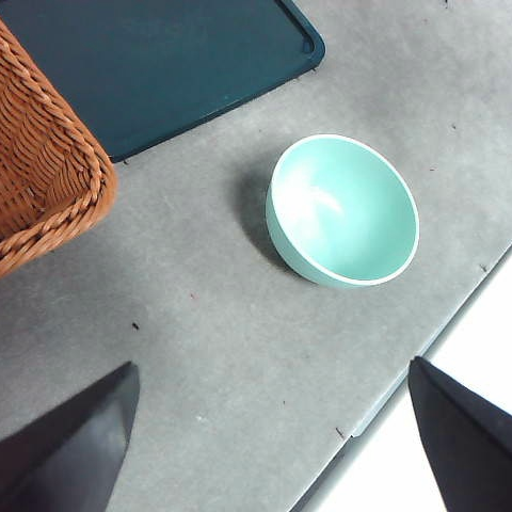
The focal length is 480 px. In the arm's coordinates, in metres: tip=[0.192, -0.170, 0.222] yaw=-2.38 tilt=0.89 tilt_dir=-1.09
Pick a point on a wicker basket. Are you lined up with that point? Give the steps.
Wicker basket: pixel (22, 178)
Spot straight below the gripper: (168, 452)
Gap right in the image ≈ -0.112 m
Gap up in the image ≈ 0.156 m
Image right, in the arm's axes = (cos(yaw), sin(yaw)) = (cos(-2.38), sin(-2.38)) = (-0.724, -0.690)
Image up, in the arm's axes = (-sin(yaw), cos(yaw)) = (0.690, -0.724)
Move = gap right * image right + gap up * image up = -0.112 * (-0.724, -0.690) + 0.156 * (0.690, -0.724) = (0.189, -0.036) m
Target = tip + move = (0.192, -0.170) + (0.189, -0.036) = (0.381, -0.206) m
Length of the move = sqrt(0.189^2 + (-0.036)^2) = 0.192 m
Lined up (within 0.02 m)? 0.192 >= 0.02, so no
